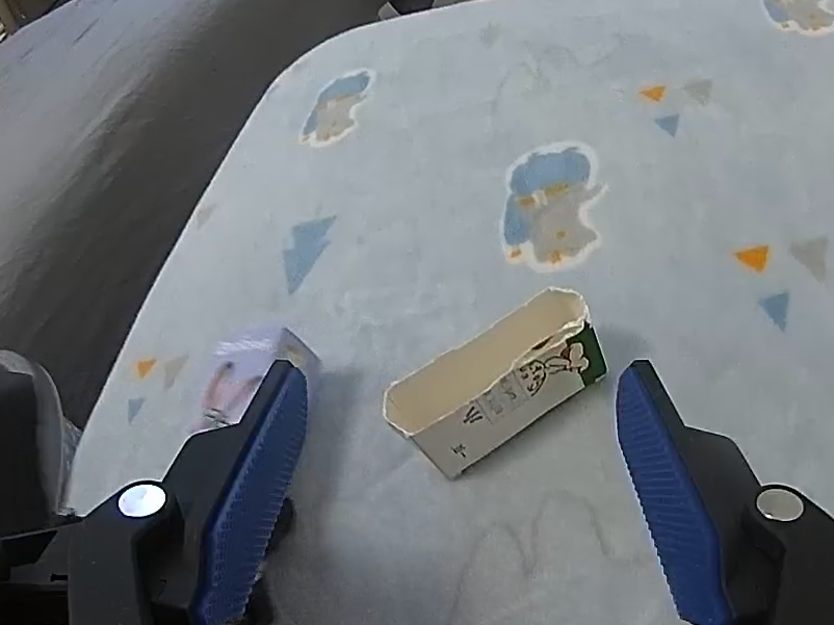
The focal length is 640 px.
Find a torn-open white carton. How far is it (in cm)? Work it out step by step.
Position in the image: (477, 395)
Opposite edges: (410, 439), (589, 320)
Size in pixels = sqrt((589 - 410)**2 + (439 - 320)**2) = 215 px
True size ~ 7.9 cm
Depth = focal length * true size / size in pixels = 640 * 7.9 / 215 = 23.5 cm
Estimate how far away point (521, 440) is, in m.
0.250
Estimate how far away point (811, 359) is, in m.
0.227
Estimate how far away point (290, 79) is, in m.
0.537
